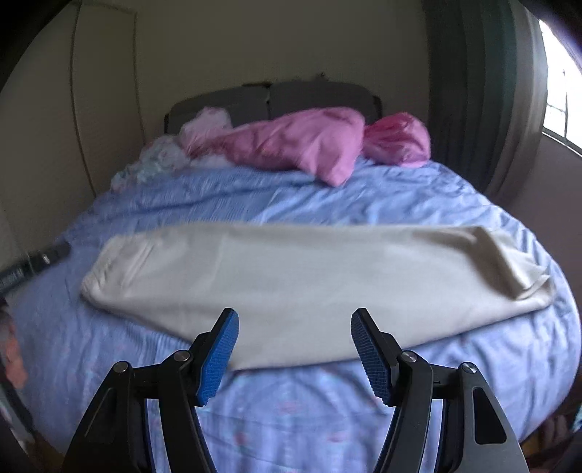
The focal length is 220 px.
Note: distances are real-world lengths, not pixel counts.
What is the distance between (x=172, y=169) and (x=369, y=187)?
0.72 meters

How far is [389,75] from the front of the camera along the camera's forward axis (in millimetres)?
1477

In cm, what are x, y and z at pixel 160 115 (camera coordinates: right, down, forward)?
(-133.5, -134.5, 163.1)

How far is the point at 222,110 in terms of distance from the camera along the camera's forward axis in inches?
41.19

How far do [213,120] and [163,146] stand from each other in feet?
0.98

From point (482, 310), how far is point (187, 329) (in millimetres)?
439

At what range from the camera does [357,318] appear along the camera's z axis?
0.10 m

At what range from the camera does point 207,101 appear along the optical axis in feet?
4.84

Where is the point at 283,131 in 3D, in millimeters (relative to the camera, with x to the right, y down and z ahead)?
(-32, -367, 623)

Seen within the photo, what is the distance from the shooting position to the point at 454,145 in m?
1.40

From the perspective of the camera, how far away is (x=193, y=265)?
0.33 m

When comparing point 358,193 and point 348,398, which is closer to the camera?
point 348,398

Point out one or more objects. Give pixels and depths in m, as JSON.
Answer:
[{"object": "cream pants", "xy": [291, 277], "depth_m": 0.333}]

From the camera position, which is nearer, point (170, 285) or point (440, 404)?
point (440, 404)

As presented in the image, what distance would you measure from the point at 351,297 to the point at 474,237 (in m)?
0.30

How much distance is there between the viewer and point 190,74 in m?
1.43

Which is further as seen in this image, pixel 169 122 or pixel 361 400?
pixel 169 122

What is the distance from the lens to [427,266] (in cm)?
33.9
